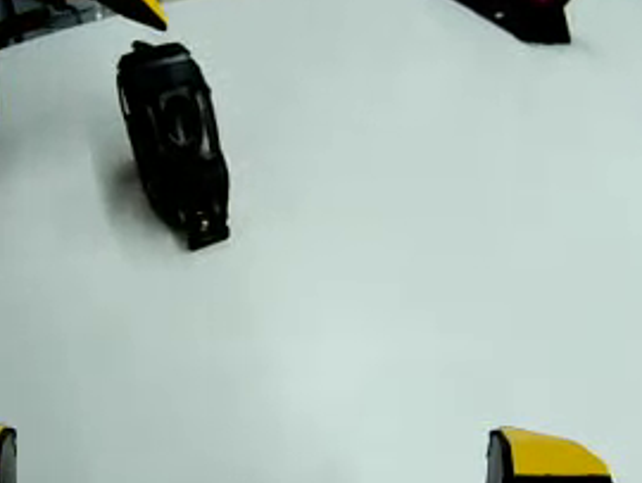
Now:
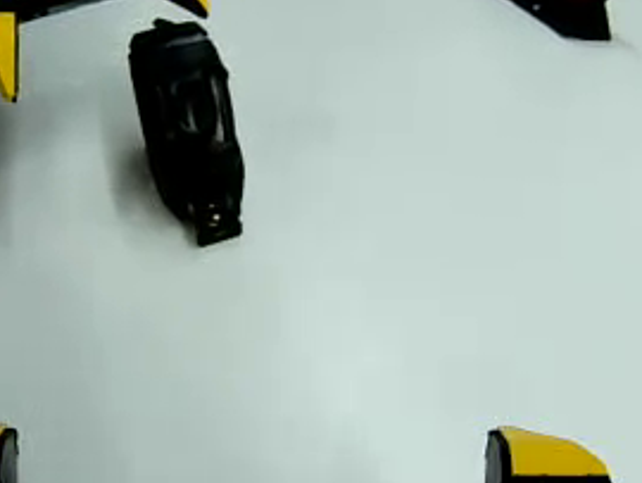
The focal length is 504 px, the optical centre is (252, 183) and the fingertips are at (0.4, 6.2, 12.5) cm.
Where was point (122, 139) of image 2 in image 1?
[110, 153]
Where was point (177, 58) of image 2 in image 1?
[164, 76]
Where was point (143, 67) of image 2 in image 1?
[131, 86]
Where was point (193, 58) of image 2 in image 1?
[179, 76]
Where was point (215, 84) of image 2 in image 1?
[200, 99]
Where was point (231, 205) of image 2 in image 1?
[219, 211]
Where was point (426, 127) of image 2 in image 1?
[397, 134]
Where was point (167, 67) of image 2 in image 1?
[155, 85]
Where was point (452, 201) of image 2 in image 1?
[425, 201]
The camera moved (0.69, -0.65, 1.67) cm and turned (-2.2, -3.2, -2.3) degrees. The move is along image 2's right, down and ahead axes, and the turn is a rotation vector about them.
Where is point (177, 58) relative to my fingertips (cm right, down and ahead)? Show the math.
Same point in image 1: (164, 76)
Lens distortion: small
Corrected for the turn = (164, 76) rotated by (2.2, 3.2, 2.3) degrees = (197, 54)
Shift in x = 197 - 177 = 20 px
Pixels from centre = 197 - 252 = -55 px
Depth = (focal length * move right - pixels from centre * move ahead) / shift = (504 * 0.69 - (-55) * 1.67) / 20 = (347.76 - (-91.85)) / 20 = 439.61 / 20 = 22.0 cm
Right of the camera ~ -3.4 cm
Down from the camera ~ -5.7 cm
Offset = (right, down, depth) - fingertips = (-3.4, -5.7, 22.0) - (0.4, 6.2, 12.5) = (-3.8, -11.9, 9.5) cm
Between the fingers? no
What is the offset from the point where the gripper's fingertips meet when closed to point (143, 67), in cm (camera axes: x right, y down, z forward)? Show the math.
Same point in image 1: (131, 86)
Lens distortion: small
Corrected for the turn = (131, 86) rotated by (2.2, 3.2, 2.3) degrees = (164, 63)
Shift in x = 164 - 143 = 21 px
Pixels from centre = 164 - 252 = -88 px
Depth = (focal length * move right - pixels from centre * move ahead) / shift = (504 * 0.69 - (-88) * 1.67) / 21 = (347.76 - (-146.96)) / 21 = 494.72 / 21 = 23.6 cm
Right of the camera ~ -5.3 cm
Down from the camera ~ -5.6 cm
Offset = (right, down, depth) - fingertips = (-5.3, -5.6, 23.6) - (0.4, 6.2, 12.5) = (-5.7, -11.8, 11.1) cm
Between the fingers? no
